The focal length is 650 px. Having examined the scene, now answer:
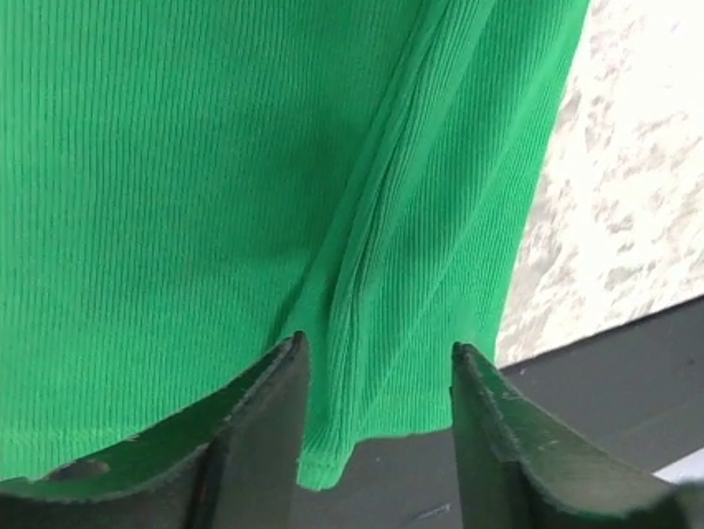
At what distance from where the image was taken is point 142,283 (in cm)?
18.5

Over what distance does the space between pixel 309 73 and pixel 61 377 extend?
0.109 metres

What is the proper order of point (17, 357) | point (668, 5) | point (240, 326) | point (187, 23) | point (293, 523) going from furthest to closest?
point (293, 523)
point (668, 5)
point (240, 326)
point (17, 357)
point (187, 23)

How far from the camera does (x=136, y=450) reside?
0.281 ft

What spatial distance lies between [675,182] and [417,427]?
15.1cm

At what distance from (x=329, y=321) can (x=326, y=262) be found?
18 mm

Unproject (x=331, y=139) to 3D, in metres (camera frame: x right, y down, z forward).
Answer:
(-0.006, -0.036, 0.188)

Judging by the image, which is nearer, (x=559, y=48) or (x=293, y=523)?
(x=559, y=48)

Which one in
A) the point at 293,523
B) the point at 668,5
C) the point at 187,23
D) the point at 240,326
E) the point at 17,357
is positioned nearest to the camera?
the point at 187,23

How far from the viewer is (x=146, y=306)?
0.188 m

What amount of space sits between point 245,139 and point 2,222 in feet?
0.210

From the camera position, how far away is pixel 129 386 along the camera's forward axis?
0.644ft

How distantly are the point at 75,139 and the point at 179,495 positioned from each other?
4.79 inches

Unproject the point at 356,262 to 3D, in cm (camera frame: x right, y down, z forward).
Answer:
(0.1, -0.1, 19.1)

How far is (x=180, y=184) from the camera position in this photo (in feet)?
0.584

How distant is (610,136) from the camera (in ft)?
0.789

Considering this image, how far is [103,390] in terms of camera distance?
193mm

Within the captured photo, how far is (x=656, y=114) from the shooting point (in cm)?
24.5

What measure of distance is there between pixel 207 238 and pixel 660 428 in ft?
0.933

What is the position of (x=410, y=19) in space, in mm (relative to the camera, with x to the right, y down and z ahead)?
(16, -68, 179)

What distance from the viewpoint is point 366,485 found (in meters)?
0.266

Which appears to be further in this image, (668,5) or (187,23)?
(668,5)

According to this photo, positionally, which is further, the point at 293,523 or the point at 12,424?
the point at 293,523
